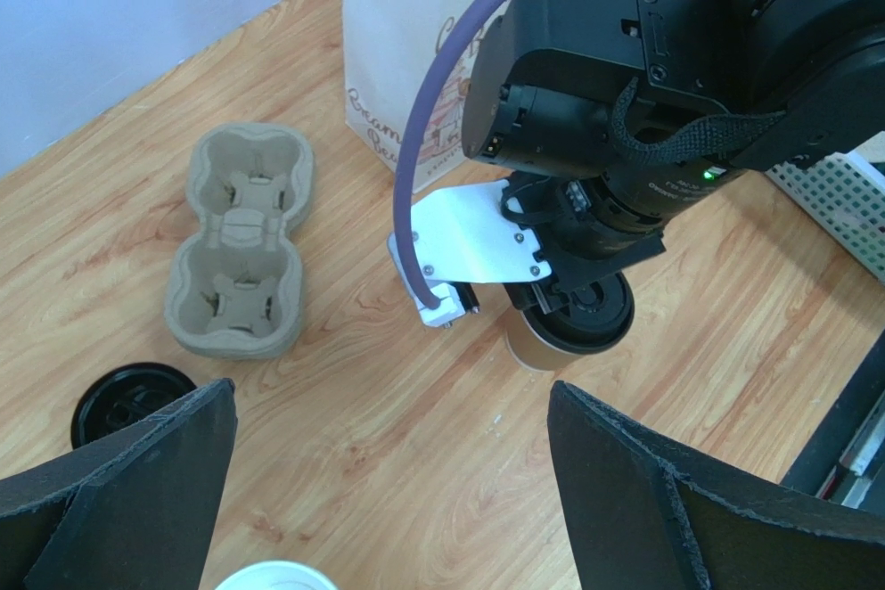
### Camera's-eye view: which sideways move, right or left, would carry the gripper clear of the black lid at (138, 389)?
Right

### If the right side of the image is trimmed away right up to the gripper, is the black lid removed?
No

